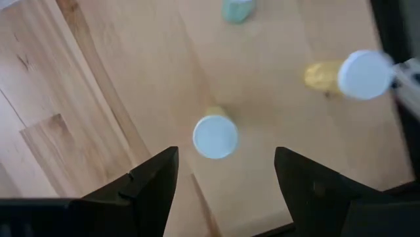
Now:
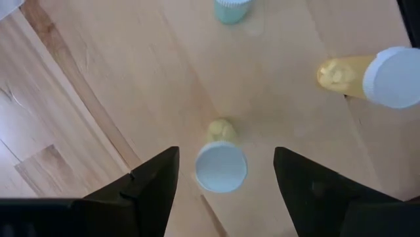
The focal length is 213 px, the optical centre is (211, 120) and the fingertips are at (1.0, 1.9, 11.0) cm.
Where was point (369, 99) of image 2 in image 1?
[342, 92]
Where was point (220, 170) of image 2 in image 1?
[215, 138]
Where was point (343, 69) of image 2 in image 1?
[326, 71]
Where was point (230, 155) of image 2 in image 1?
[223, 126]
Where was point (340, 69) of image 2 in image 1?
[323, 71]
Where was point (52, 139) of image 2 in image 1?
[60, 108]
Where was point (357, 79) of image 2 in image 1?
[334, 76]
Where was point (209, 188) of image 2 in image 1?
[203, 152]
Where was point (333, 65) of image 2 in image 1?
[317, 67]
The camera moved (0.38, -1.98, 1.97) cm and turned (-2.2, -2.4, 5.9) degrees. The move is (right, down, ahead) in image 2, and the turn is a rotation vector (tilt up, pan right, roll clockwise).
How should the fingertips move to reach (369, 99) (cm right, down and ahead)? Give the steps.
Same point in image 1: (342, 92)
Lens distortion: small
Corrected for the turn = (342, 92) rotated by (2.2, 2.4, -5.9) degrees = (351, 68)
Shift in y = 68 - 99 = -31 px
Pixels from centre = 68 - 120 = -52 px
Depth = (focal length * move down - pixels from centre * move ahead) / shift = (213 * (-1.98) - (-52) * 1.97) / (-31) = (-421.74 - (-102.44)) / (-31) = -319.3 / (-31) = 10.3 cm
Right of the camera ~ 7.8 cm
Down from the camera ~ -1.0 cm
Offset = (right, down, depth) - fingertips = (7.8, -1.0, 10.3) - (1.0, 1.9, 11.0) = (6.8, -2.9, -0.7) cm
Between the fingers? no
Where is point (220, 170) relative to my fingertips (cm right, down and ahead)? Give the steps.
Same point in image 1: (215, 138)
Lens distortion: small
Corrected for the turn = (215, 138) rotated by (2.2, 2.4, -5.9) degrees = (225, 129)
Shift in y = 129 - 170 = -41 px
Pixels from centre = 129 - 120 = 9 px
Depth = (focal length * move down - pixels from centre * move ahead) / shift = (213 * (-1.98) - 9 * 1.97) / (-41) = (-421.74 - 17.73) / (-41) = -439.47 / (-41) = 10.7 cm
Right of the camera = (x - centre x) * depth / focal length = (220 - 211) * 10.7 / 213 = 0.5 cm
Down from the camera = (y - centre y) * depth / focal length = (170 - 120) * 10.7 / 213 = 2.5 cm
Offset = (right, down, depth) - fingertips = (0.5, 2.5, 10.7) - (1.0, 1.9, 11.0) = (-0.5, 0.6, -0.3) cm
Between the fingers? yes
